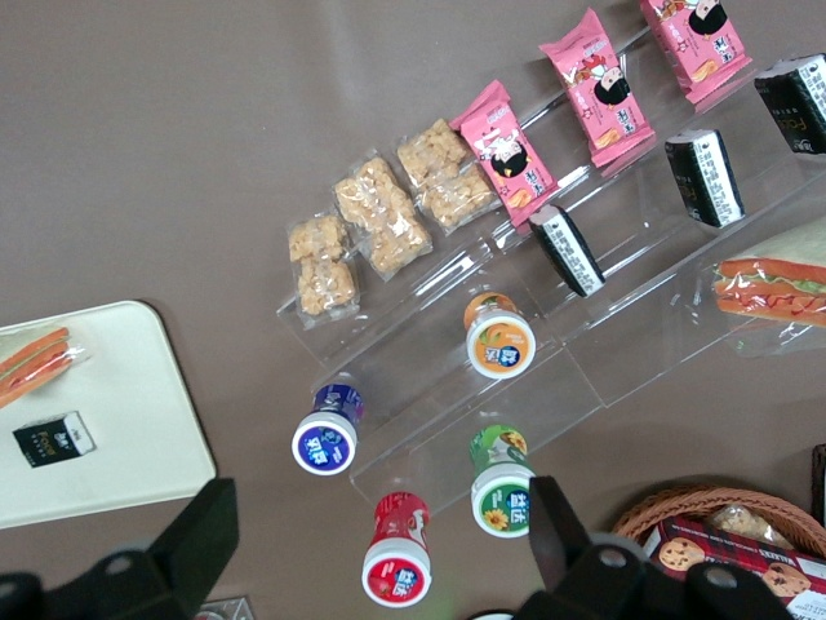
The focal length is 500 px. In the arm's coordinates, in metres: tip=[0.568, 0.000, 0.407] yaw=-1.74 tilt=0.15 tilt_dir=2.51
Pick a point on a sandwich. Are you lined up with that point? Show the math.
Sandwich: pixel (776, 280)
Spot straight below the gripper: (436, 261)
Error right in the image: about 0.248 m
Error up in the image: about 0.016 m, ignoring height (the point only appears below the landing spot because of the viewpoint)
Image right, in the arm's axes = (cos(yaw), sin(yaw)) = (cos(-1.74), sin(-1.74)) = (-0.168, -0.986)
Image up, in the arm's axes = (-sin(yaw), cos(yaw)) = (0.986, -0.168)
Move = error right * image right + error up * image up = 0.248 * (-0.168, -0.986) + 0.016 * (0.986, -0.168) = (-0.026, -0.247) m
New position = tip + move = (0.568, 0.000) + (-0.026, -0.247) = (0.542, -0.247) m
Length of the move = sqrt((-0.026)^2 + (-0.247)^2) = 0.248 m
Lined up (within 0.02 m)? 0.248 >= 0.02, so no
